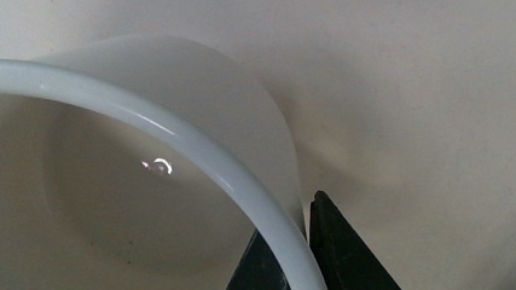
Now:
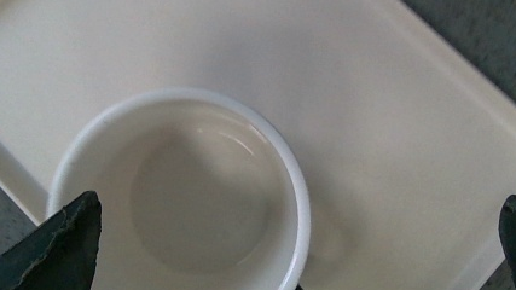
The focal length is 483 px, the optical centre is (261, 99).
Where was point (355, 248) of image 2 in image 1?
[394, 211]
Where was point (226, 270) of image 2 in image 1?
[209, 267]
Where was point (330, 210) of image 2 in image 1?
[352, 163]
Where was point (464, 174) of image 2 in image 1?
out of view
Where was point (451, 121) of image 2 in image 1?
out of view
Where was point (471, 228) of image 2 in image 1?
out of view
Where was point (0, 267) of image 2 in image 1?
on the gripper
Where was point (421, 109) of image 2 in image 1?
out of view
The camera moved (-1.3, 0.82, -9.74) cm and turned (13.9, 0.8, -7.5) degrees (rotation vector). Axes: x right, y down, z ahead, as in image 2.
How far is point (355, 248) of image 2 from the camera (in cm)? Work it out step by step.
In image 1: (394, 211)
Lens distortion: small
Without the rotation = (394, 211) rotated by (-13.9, -0.8, 7.5) degrees = (374, 362)
Parallax in y = 362 - 248 = 114 px
Pixels from centre = 362 - 99 = 263 px
Depth = (focal length · move down - pixels from centre · move ahead) / parallax = (483 · 0.82 - 263 · (-9.74)) / 114 = (396.06 - (-2561.62)) / 114 = 2957.68 / 114 = 25.9 cm
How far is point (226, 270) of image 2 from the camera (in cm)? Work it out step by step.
In image 1: (209, 267)
Lens distortion: small
Without the rotation = (209, 267) rotated by (-13.9, -0.8, 7.5) degrees = (163, 403)
Parallax in y = 403 - 270 = 133 px
Pixels from centre = 403 - 99 = 304 px
Depth = (focal length · move down - pixels from centre · move ahead) / parallax = (483 · 0.82 - 304 · (-9.74)) / 133 = (396.06 - (-2960.96)) / 133 = 3357.02 / 133 = 25.2 cm
